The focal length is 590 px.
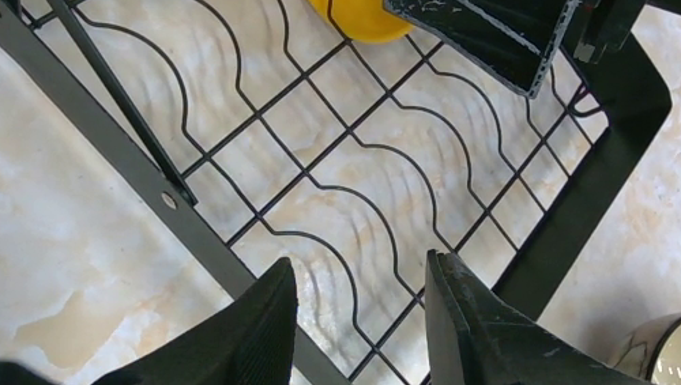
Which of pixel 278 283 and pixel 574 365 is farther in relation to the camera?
pixel 278 283

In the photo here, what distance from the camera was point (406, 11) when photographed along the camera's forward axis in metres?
0.26

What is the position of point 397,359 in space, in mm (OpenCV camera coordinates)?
(32, 93, 326)

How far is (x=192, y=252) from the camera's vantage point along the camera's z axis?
0.28 meters

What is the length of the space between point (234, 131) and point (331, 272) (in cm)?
9.1

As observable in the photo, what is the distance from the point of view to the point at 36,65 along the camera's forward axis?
237mm

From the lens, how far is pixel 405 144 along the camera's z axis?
357 millimetres

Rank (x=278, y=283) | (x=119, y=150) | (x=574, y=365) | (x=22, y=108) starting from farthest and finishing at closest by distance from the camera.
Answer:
(x=22, y=108) > (x=119, y=150) > (x=278, y=283) > (x=574, y=365)

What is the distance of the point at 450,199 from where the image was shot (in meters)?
0.36

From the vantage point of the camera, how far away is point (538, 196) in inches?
15.30

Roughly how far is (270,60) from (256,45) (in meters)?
0.01

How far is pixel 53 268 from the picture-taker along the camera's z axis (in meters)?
0.27

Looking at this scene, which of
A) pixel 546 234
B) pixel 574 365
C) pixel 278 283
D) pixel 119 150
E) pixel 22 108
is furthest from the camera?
pixel 546 234

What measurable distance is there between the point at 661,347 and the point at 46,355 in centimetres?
32.7

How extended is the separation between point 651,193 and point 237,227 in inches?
12.93

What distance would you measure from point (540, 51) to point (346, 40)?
0.452 ft

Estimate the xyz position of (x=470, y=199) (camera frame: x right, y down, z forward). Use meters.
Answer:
(0.083, 0.004, 0.370)

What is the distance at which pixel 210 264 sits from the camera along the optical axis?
269 millimetres

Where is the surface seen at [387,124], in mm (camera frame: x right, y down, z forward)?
(29, -41, 354)

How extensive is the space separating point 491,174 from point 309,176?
0.13m

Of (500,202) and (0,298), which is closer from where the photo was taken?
(0,298)

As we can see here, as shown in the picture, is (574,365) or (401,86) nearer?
(574,365)

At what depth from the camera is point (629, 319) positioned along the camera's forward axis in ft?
1.35
